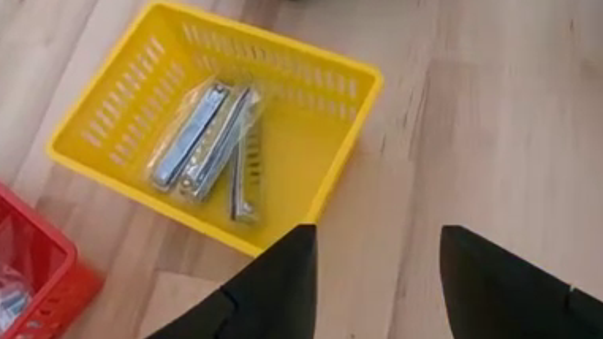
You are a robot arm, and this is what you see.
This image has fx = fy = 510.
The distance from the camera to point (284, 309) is 7.3 cm.
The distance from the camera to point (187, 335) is 6.4 cm.
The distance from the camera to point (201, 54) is 32.4 cm.
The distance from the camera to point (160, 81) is 33.0 cm.
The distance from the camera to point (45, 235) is 27.2 cm.
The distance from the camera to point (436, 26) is 33.6 cm.
